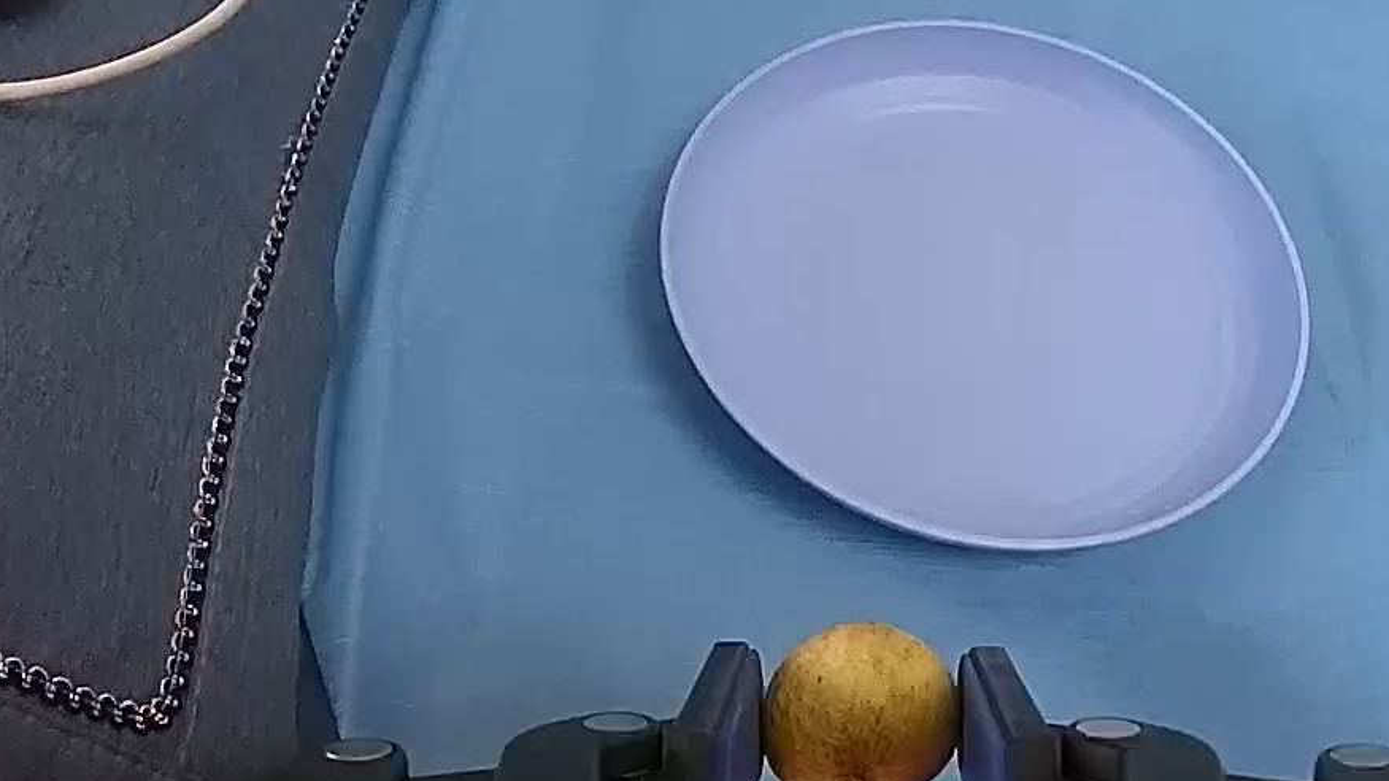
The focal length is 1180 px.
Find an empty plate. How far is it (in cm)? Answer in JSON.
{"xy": [983, 284], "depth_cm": 37.0}
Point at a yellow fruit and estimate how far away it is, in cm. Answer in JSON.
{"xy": [864, 713], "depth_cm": 13.1}
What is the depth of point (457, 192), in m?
0.363
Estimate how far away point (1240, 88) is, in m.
0.443
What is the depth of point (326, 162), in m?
0.339
